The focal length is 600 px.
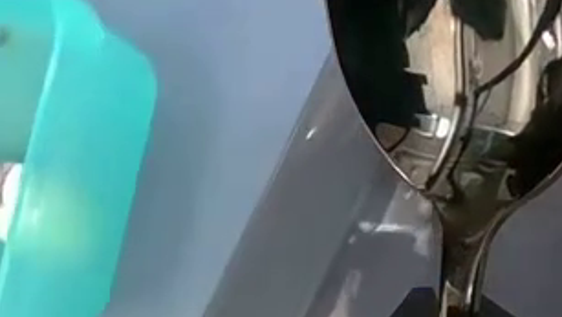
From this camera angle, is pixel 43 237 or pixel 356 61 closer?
pixel 356 61

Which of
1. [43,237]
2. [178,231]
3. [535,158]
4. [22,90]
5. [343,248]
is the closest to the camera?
[535,158]

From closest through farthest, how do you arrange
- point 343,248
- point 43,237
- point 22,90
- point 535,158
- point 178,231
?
1. point 535,158
2. point 43,237
3. point 343,248
4. point 178,231
5. point 22,90

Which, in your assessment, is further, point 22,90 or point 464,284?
point 22,90

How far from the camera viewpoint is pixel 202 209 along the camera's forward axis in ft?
0.772

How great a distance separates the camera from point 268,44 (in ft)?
0.761

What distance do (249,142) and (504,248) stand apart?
102 mm

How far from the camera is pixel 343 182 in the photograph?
0.219 m

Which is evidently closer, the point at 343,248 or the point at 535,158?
the point at 535,158

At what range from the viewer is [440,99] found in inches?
3.32

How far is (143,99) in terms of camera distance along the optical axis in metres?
0.235

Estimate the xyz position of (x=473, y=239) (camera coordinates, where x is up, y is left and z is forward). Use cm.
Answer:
(-1.2, -2.9, 8.6)

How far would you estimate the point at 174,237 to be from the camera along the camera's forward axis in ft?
0.780

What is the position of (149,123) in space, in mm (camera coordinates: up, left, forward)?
(12, 48, 241)

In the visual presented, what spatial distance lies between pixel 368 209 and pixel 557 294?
74 mm

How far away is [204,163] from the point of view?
0.236m

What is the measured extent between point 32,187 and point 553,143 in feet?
0.490

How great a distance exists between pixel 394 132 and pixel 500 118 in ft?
0.051

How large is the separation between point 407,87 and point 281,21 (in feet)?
0.498

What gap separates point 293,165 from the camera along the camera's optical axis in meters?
0.226

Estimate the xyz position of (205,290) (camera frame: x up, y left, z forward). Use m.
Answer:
(-0.050, 0.028, 0.233)

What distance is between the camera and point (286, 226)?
0.225 metres

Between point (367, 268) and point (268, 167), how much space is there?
0.053 metres
